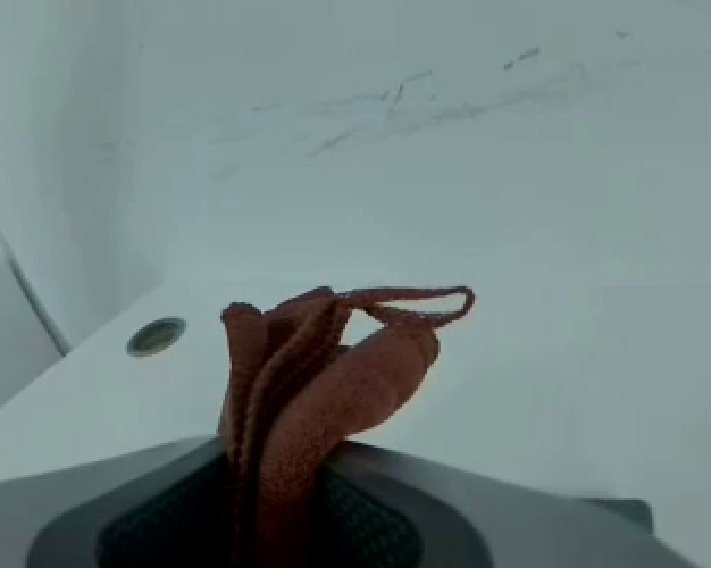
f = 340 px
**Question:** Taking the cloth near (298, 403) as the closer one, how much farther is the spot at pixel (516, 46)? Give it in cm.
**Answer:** The front-to-back separation from the cloth near (298, 403) back to the spot at pixel (516, 46) is 10.0 cm.

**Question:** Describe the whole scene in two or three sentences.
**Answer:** A gripper with dark pads holds a bunched reddish-brown cloth with a small loop sticking out. Behind it is a smooth white surface with some dark scuff marks across the upper part. A small round fitting, possibly a drain, sits on the left.

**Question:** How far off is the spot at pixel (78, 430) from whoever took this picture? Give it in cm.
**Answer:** From the viewpoint of this photo, the spot at pixel (78, 430) is 20.7 cm away.

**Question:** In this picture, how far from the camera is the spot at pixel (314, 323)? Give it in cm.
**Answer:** In camera coordinates, the spot at pixel (314, 323) has a depth of 10.7 cm.

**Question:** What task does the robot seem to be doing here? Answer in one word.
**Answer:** Cleaning

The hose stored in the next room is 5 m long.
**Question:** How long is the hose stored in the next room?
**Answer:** The hose is 5 m long.

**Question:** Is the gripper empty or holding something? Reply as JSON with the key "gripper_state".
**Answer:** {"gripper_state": "holding something"}

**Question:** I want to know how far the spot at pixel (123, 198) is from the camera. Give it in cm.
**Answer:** Looking through the camera, the spot at pixel (123, 198) is about 38.2 cm away.

